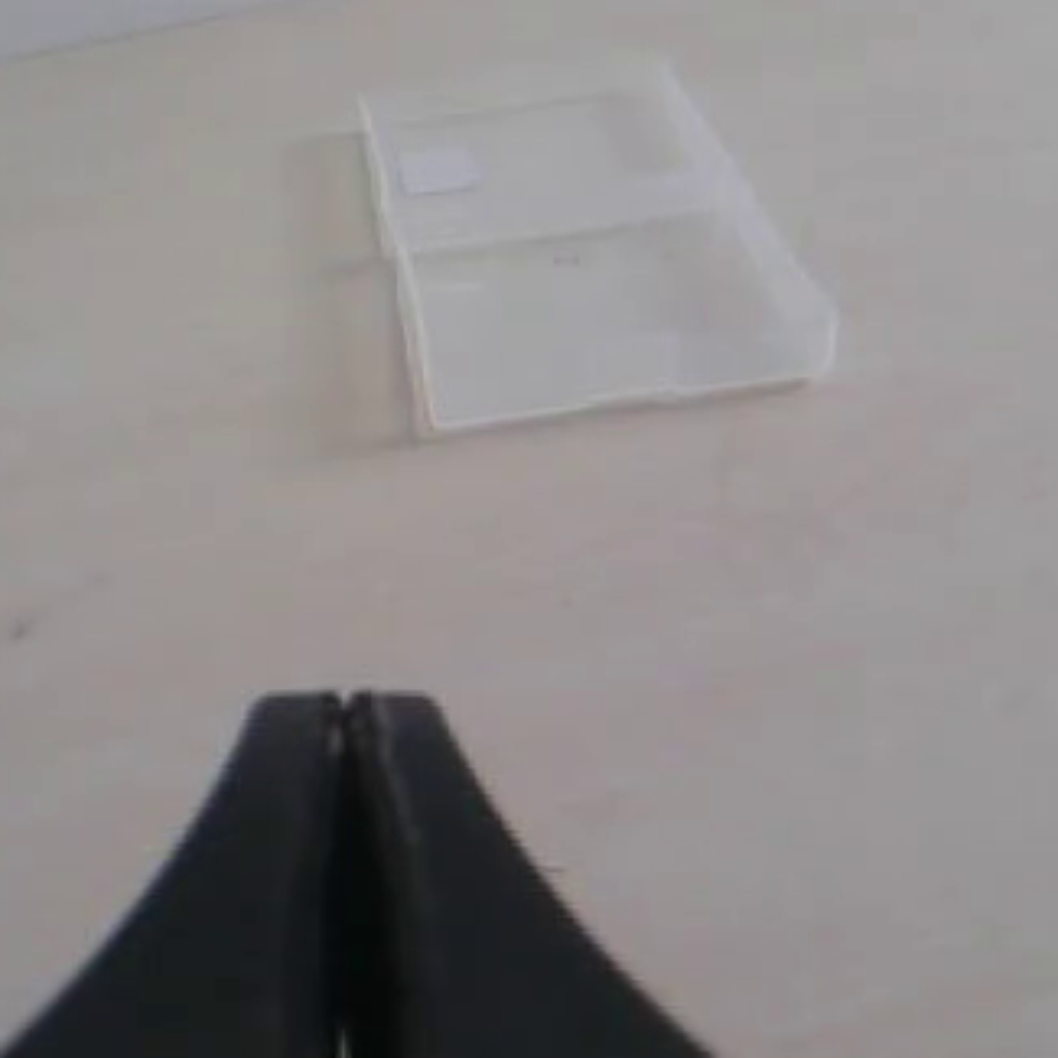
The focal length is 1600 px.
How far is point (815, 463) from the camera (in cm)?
40.3
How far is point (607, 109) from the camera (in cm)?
56.9
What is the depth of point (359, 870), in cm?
9.6
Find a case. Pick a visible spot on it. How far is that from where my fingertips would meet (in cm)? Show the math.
Where the fingertips would meet: at (361, 810), depth: about 12.0 cm
Case: at (587, 252), depth: about 49.4 cm
Forward = object depth - fingertip depth = 49.4 - 12.0 = 37.4 cm
Right of the fingertips: about 7.5 cm
Down from the fingertips: about -7.2 cm
Straight-line distance = sqrt(forward^2 + right^2 + down^2) = sqrt(37.4^2 + 7.5^2 + (-7.2)^2) = 38.8 cm
